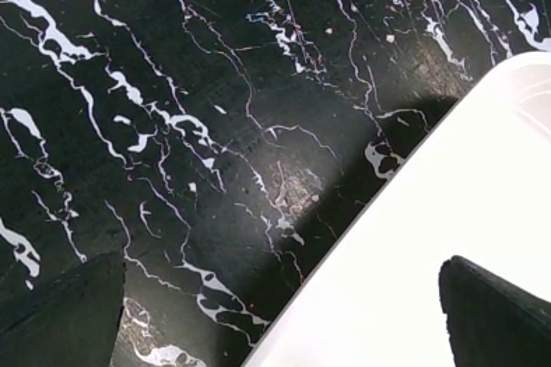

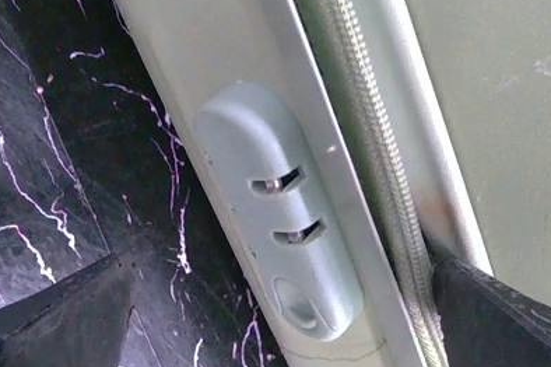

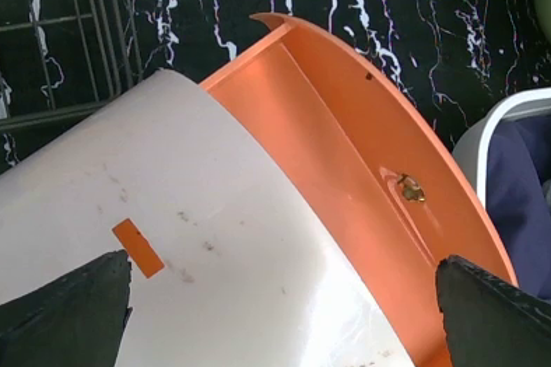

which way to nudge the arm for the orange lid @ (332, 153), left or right right
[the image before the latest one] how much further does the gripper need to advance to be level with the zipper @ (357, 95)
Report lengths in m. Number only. 0.015
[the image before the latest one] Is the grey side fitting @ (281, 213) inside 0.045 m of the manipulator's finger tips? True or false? true
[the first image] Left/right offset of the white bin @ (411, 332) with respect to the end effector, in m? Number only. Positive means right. +0.097
